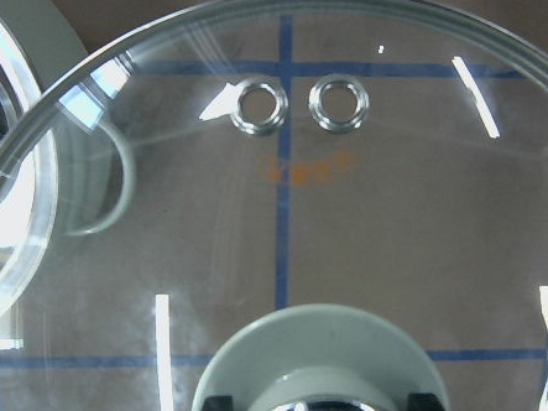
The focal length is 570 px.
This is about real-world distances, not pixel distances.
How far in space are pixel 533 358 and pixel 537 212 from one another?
0.382 ft

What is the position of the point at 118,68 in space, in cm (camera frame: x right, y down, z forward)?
(-5.2, -4.5, 19.1)

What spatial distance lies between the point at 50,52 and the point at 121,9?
0.11 meters

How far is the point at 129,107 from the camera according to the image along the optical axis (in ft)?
0.68

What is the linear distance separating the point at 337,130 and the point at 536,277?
0.24 metres

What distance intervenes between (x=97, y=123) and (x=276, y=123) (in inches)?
2.92

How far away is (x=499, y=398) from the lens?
463 millimetres

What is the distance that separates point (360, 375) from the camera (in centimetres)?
14.9

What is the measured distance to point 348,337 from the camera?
0.15m

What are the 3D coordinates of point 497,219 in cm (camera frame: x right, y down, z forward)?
(15.7, 1.0, 39.8)

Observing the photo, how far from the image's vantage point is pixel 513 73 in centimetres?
19.3

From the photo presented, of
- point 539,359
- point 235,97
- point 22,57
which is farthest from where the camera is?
point 539,359

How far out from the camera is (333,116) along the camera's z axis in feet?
0.87

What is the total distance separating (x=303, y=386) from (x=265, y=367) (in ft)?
0.05

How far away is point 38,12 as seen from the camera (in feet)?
1.10

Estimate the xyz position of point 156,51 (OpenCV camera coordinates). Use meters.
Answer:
(-0.039, -0.051, 0.192)

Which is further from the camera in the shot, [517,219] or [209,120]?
[517,219]

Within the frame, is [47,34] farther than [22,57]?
Yes

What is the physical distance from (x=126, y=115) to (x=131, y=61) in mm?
24

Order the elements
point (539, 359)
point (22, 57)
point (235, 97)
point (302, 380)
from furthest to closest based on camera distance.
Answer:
point (539, 359) > point (22, 57) > point (235, 97) > point (302, 380)

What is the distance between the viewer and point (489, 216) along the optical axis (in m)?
0.39

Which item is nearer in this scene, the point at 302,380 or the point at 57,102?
the point at 302,380

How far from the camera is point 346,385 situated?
13.9 centimetres
